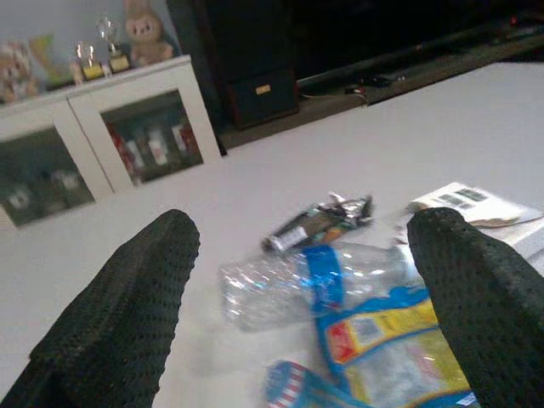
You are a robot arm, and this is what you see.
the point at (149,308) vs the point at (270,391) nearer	The point at (149,308).
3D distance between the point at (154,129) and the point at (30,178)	379 mm.
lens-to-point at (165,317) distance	78 mm.
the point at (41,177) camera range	1003 mm.
